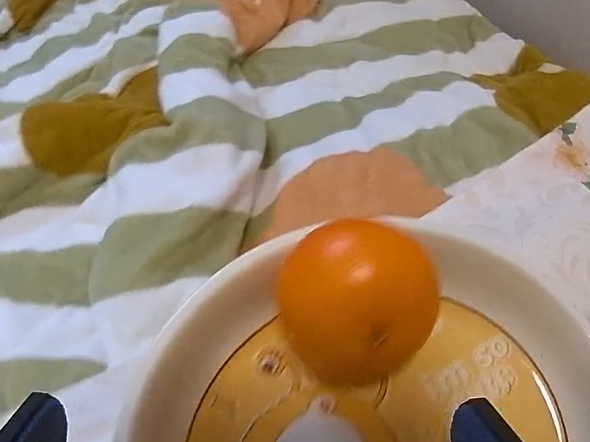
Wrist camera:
Q: How far away does the large orange near (357, 287) sit from the point where this was shot? (Unit: millimetres)
A: About 144 mm.
Q: How far should the jaws open to grab the large orange near (357, 287)? (Unit: millimetres)
A: About 55 mm.
